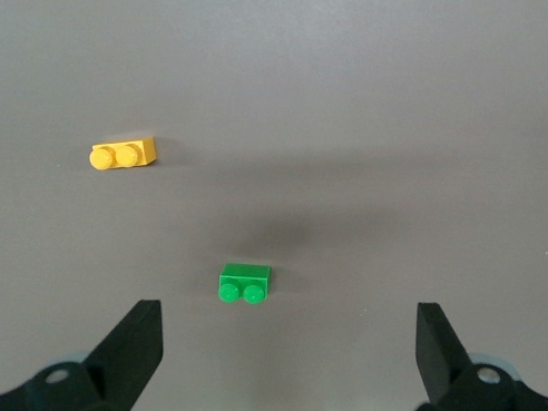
If the robot pushed the green two-stud brick at 244,282 sideways toward the yellow block at 110,155, would it push to the left or right, as seen by the camera? Return JSON.
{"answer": "left"}
Which object has less sideways clearance from the picture's right border, the green two-stud brick at 244,282 or the yellow block at 110,155? Return JSON.
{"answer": "the green two-stud brick"}
